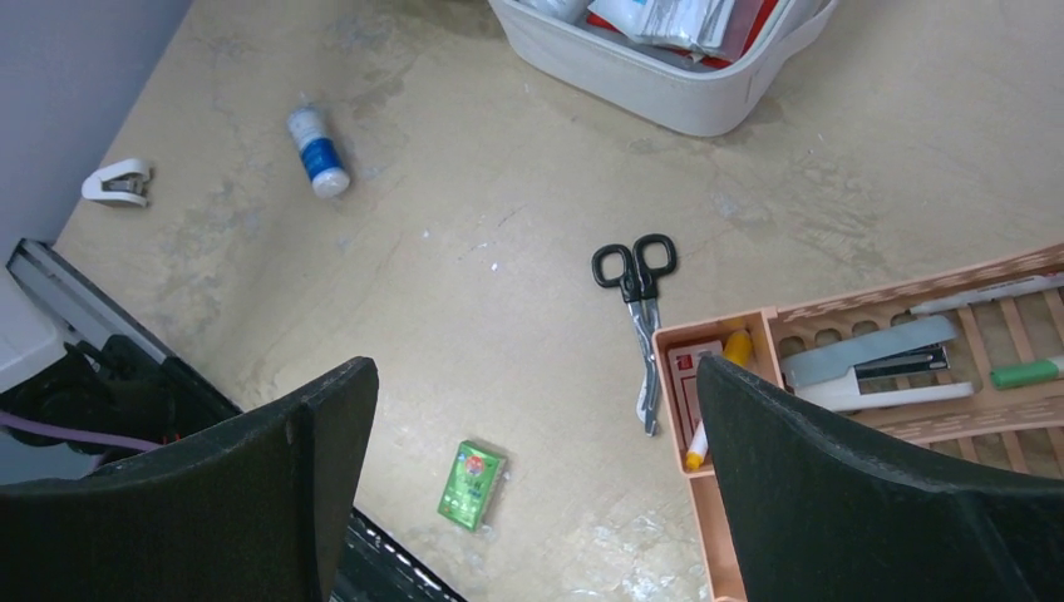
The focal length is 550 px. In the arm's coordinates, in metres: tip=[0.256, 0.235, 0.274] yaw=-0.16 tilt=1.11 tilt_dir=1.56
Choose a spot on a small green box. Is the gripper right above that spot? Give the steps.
Small green box: at (478, 464)
Where the gripper would land: (646, 398)
Offset right in the image ≈ -0.125 m
Offset up in the image ≈ -0.049 m
Image right, in the arm's axes = (cos(yaw), sin(yaw)) = (cos(-0.16), sin(-0.16)) = (0.987, -0.159)
Image up, in the arm's axes = (-sin(yaw), cos(yaw)) = (0.159, 0.987)
Move = offset right × image right + offset up × image up = -0.125 × (0.987, -0.159) + (-0.049) × (0.159, 0.987) = (-0.131, -0.028) m
Target = tip + move = (0.256, 0.235) + (-0.131, -0.028) = (0.125, 0.207) m
Distance to move = √((-0.131)² + (-0.028)²) = 0.134 m
Lined up (within 0.02 m)? 0.134 ≥ 0.02, so no
